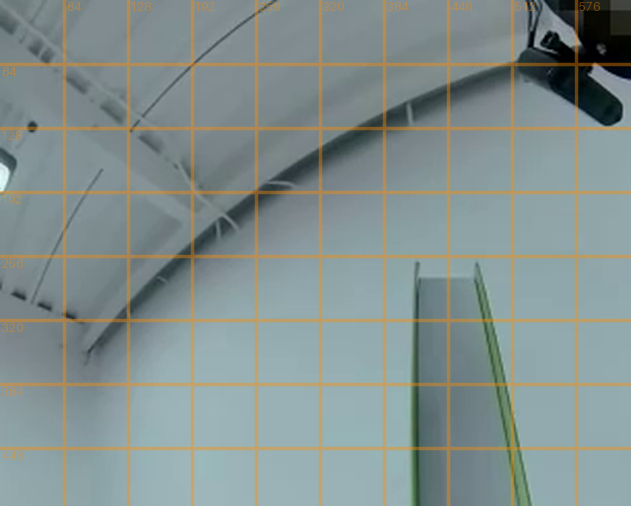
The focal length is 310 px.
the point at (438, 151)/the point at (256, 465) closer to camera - The point at (256, 465).
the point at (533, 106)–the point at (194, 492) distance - 77.3 in.
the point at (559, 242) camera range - 25.7 in.
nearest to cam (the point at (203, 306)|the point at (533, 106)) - The point at (533, 106).
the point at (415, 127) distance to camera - 51.7 in.
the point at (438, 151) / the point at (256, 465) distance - 49.7 in.
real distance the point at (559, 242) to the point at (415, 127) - 33.4 in.
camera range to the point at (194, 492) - 42.0 in.
